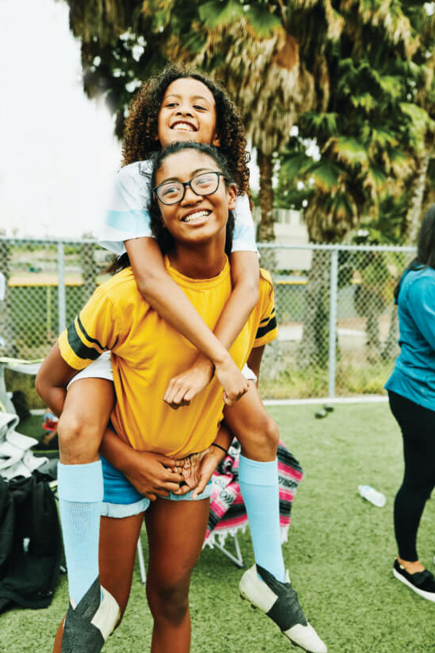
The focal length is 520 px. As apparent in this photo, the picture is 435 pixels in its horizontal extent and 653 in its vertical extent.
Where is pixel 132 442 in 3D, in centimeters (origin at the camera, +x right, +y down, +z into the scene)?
(-26, 35, 158)

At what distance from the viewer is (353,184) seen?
318 inches

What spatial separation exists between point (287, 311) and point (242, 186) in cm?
780

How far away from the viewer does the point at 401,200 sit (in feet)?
38.4

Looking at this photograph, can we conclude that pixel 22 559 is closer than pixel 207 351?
No

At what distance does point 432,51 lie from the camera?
9.01 metres

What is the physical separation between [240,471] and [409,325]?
1407 mm

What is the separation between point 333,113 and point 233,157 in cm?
684

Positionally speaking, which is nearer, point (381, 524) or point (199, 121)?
point (199, 121)

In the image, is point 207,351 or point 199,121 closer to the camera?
point 207,351

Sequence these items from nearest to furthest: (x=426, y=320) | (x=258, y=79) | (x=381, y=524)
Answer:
(x=426, y=320) → (x=381, y=524) → (x=258, y=79)

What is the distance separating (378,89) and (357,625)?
803cm

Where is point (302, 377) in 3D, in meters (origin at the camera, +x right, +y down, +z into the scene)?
(1.30, 0.79, 7.98)

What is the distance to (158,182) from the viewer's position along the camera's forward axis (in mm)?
1481

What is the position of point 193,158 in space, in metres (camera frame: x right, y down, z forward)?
(-0.07, -0.47, 1.45)

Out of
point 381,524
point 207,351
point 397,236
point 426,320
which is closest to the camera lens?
point 207,351

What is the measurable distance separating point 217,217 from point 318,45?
24.3ft

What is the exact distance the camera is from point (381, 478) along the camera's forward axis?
4522 millimetres

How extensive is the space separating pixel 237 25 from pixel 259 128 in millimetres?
1328

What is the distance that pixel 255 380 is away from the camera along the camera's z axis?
186cm

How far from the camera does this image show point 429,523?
3.68 meters

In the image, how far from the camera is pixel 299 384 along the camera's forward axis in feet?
25.5

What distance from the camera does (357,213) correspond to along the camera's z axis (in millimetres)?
8258
